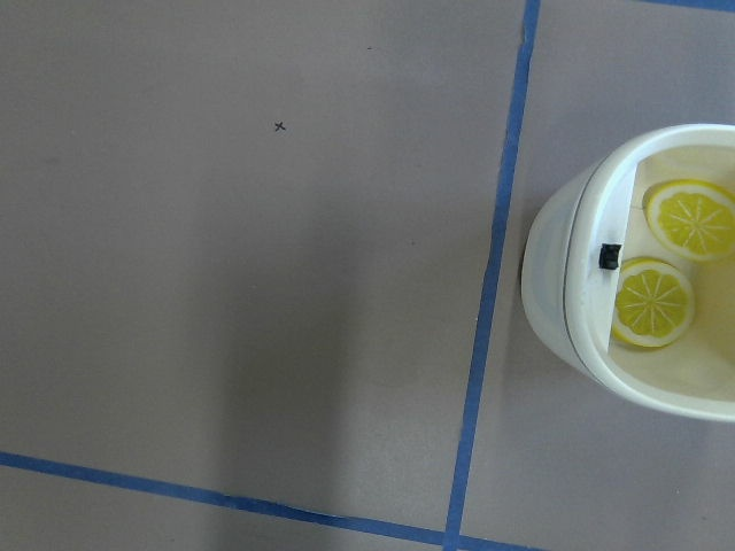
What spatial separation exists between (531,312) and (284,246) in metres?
0.18

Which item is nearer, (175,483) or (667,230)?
(667,230)

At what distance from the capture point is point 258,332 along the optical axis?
15.35 inches

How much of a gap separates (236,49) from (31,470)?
35.1 cm

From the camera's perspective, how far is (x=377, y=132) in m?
0.38

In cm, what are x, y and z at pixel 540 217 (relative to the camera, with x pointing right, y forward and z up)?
(11.4, 35.3, 3.7)

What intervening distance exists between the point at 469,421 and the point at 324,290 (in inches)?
5.54

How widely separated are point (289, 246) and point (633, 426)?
27.7 cm

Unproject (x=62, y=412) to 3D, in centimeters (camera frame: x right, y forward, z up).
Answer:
(-23.0, 39.8, -10.5)

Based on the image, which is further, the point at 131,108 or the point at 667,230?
the point at 131,108

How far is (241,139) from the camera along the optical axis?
0.39 meters

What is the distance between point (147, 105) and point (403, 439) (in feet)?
1.01

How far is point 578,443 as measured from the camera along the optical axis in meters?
0.38

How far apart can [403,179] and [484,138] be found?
2.53 inches

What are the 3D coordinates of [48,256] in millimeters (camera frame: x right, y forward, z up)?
(-240, 398, 13)

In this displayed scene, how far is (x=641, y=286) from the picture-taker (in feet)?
1.21

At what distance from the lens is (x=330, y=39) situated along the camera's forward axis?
385 millimetres

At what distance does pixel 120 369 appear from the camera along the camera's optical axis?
1.298ft

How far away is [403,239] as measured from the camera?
0.38 metres

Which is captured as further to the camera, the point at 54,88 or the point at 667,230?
the point at 54,88

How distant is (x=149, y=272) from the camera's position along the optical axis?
394 millimetres
